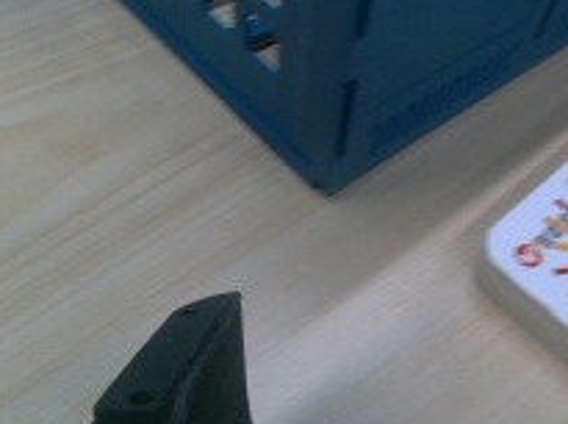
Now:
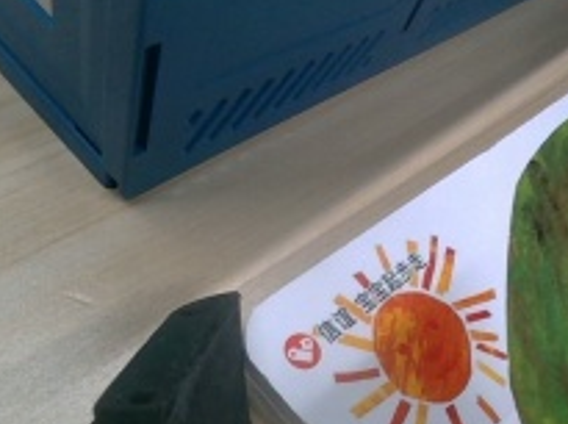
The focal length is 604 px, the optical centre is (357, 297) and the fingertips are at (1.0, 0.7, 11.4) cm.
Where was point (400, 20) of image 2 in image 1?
[531, 31]
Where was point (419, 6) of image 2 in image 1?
[549, 16]
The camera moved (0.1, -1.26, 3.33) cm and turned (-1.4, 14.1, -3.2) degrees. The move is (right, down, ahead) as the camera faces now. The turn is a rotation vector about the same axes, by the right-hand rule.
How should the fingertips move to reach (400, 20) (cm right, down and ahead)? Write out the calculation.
Same point in image 1: (531, 31)
Lens distortion: small, but there's too little parallax to triangulate reliably
Estimated depth ≈ 15.2 cm
Right of the camera = (x - centre x) * depth / focal length = (400 - 357) * 15.2 / 604 = 1.1 cm
Down from the camera = (y - centre y) * depth / focal length = (20 - 297) * 15.2 / 604 = -7.0 cm
Offset = (right, down, depth) - fingertips = (1.1, -7.0, 15.2) - (1.0, 0.7, 11.4) = (0.1, -7.7, 3.8) cm
Would the fingertips close on that exact spot? no
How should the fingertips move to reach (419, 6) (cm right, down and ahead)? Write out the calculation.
Same point in image 1: (549, 16)
Lens distortion: small, but there's too little parallax to triangulate reliably
Estimated depth ≈ 15.3 cm
Right of the camera = (x - centre x) * depth / focal length = (419 - 357) * 15.3 / 604 = 1.6 cm
Down from the camera = (y - centre y) * depth / focal length = (6 - 297) * 15.3 / 604 = -7.4 cm
Offset = (right, down, depth) - fingertips = (1.6, -7.4, 15.3) - (1.0, 0.7, 11.4) = (0.6, -8.1, 3.9) cm
Would the fingertips close on that exact spot? no
